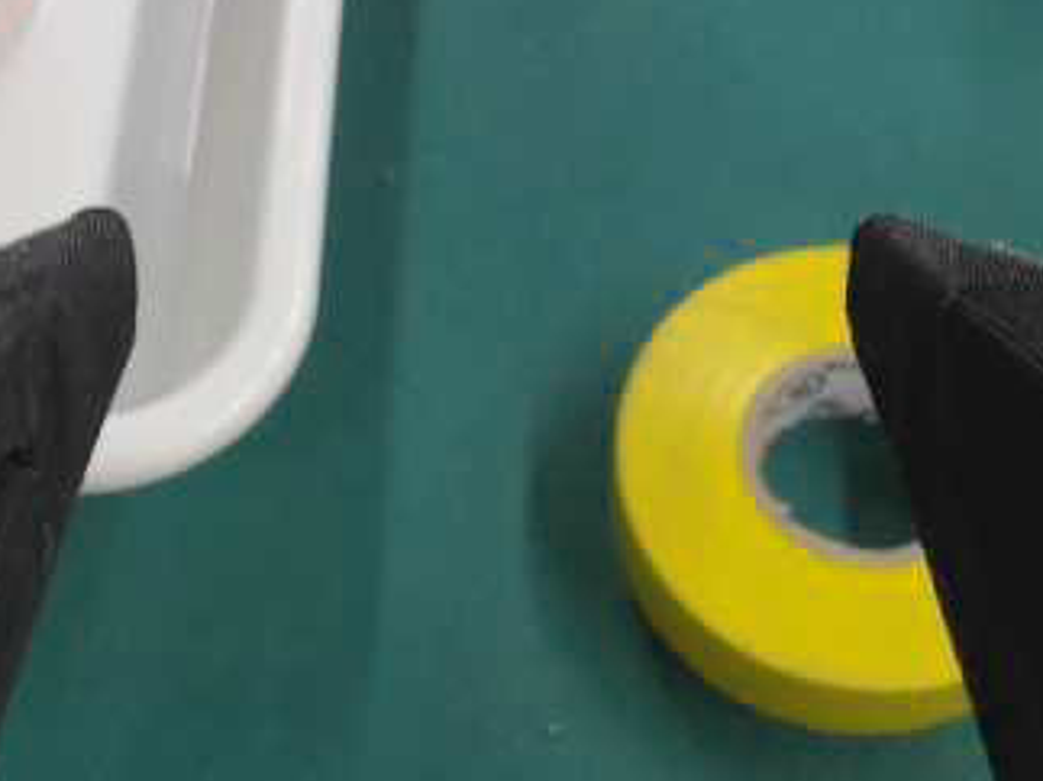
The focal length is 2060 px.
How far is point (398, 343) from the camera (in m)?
0.343
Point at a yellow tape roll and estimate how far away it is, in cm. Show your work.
Location: (825, 630)
Edges: (704, 289), (823, 731)
Apparent span = √((823 - 704)² + (731 - 289)²) = 458 px
Actual span ≈ 7.0 cm
Distance = focal length · actual span / apparent span = 2060 · 7.0 / 458 = 31.5 cm
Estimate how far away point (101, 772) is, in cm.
30.3
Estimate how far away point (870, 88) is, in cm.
37.3
